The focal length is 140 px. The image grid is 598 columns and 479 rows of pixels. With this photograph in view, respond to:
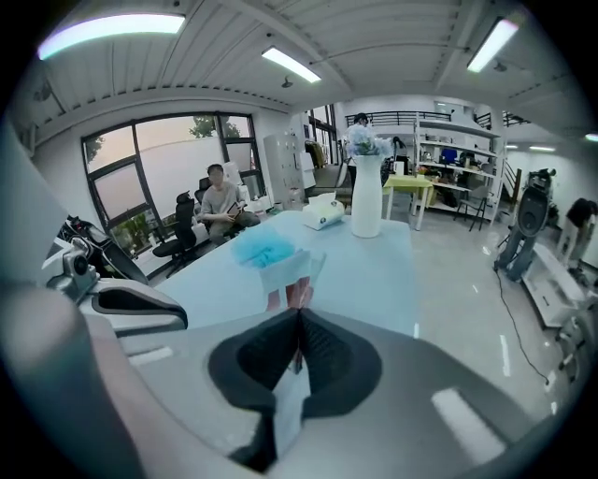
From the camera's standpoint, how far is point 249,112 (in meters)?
2.720

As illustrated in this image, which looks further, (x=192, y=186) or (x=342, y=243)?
(x=192, y=186)

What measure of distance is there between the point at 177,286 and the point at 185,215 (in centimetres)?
199.5

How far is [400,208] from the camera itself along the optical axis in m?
2.640

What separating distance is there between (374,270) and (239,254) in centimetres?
35.9

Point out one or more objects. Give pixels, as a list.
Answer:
- wrapper (285, 270)

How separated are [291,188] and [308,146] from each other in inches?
74.43

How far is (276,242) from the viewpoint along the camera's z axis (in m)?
0.373

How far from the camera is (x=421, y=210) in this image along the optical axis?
5.580ft

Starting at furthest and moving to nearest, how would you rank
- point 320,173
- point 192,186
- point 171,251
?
point 320,173 > point 192,186 > point 171,251

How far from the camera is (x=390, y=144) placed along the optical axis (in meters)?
0.273

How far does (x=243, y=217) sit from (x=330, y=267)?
5.492ft

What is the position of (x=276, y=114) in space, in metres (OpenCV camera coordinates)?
(-0.656, -3.465, 3.138)

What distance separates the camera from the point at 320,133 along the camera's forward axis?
16.766ft

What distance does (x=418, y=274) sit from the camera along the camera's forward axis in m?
1.163

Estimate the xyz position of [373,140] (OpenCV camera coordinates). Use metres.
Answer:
(0.168, -0.225, 0.262)

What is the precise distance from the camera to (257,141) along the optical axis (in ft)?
10.348

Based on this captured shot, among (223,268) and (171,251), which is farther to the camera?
(171,251)
